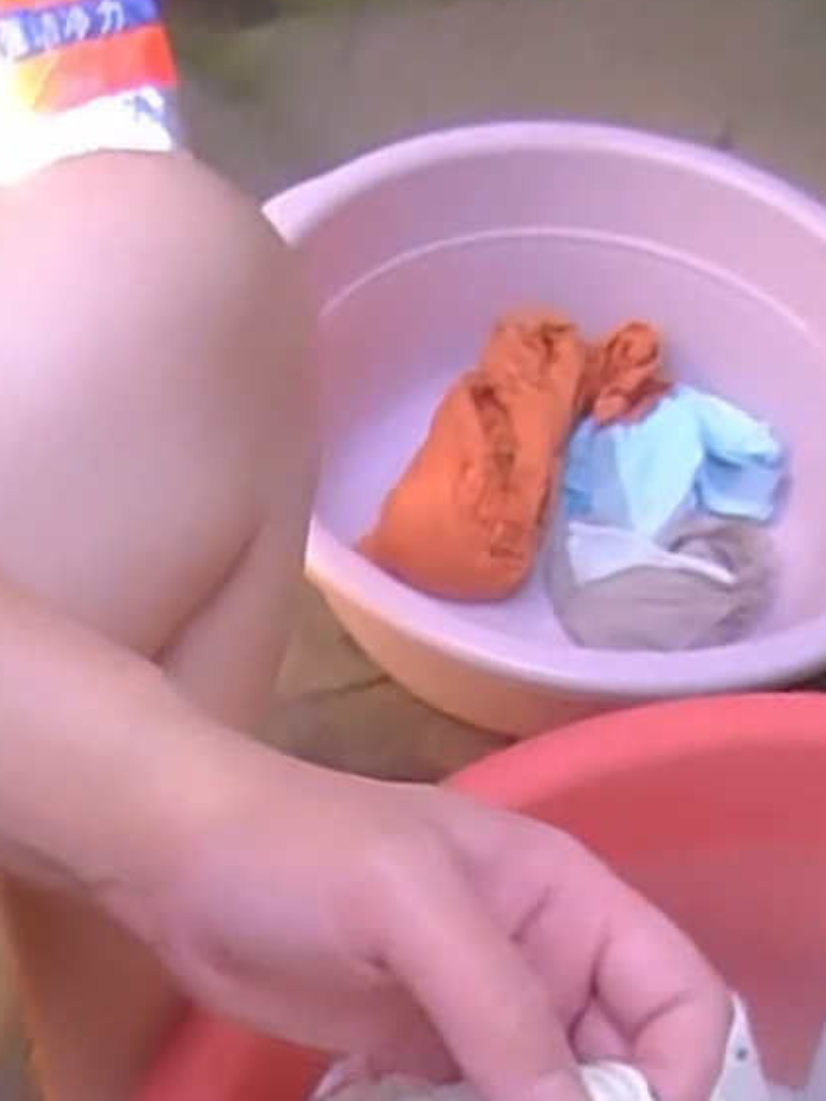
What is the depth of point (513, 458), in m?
0.870
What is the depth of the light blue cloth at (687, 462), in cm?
91.5
